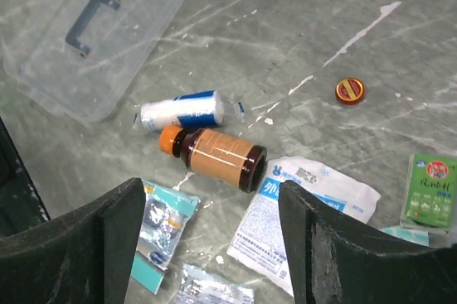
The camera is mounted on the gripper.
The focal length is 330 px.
To reach the brown bottle, the green label would have to move horizontally in the image, toward the left.
Vertical direction of the green label from the white plastic packet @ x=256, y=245 in the frame: up
If the green label were picked up and set down at the white plastic packet, it would have traveled across the image to the left.
The brown bottle is the target; the vertical direction the white plastic packet needs to travel in the image is up.
